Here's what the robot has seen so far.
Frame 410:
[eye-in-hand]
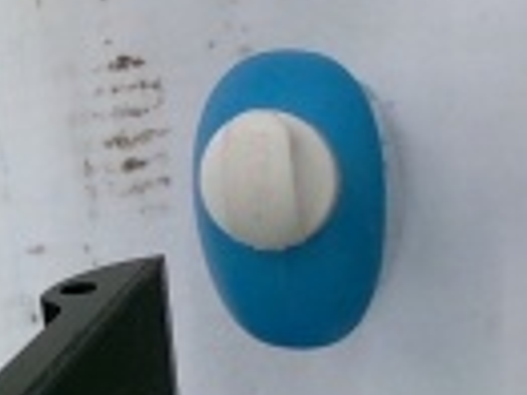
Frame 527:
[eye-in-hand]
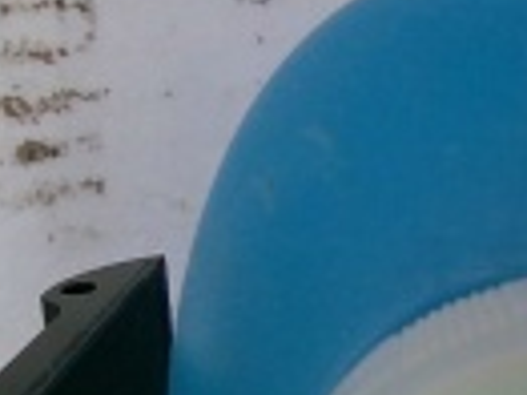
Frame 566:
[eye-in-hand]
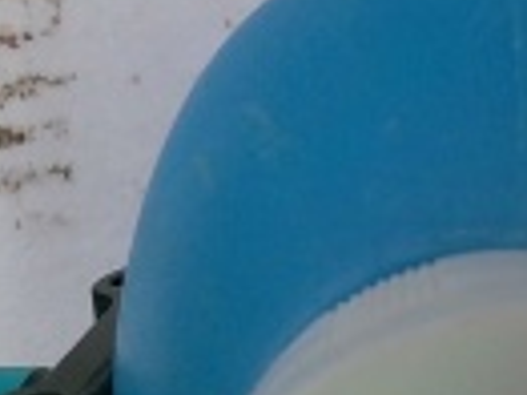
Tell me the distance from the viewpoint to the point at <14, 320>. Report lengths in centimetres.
Approximately 23.6 centimeters.
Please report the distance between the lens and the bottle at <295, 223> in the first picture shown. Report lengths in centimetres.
Approximately 21.2 centimeters.
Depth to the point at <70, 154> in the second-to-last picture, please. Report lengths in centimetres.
Approximately 23.1 centimeters.
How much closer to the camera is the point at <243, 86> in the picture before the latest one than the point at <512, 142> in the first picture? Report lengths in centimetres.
16.4 centimeters.
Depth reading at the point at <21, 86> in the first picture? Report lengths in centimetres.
Approximately 43.1 centimeters.
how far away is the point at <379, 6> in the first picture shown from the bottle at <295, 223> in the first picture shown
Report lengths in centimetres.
Approximately 21.2 centimeters.
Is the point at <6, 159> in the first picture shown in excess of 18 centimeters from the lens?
Yep.
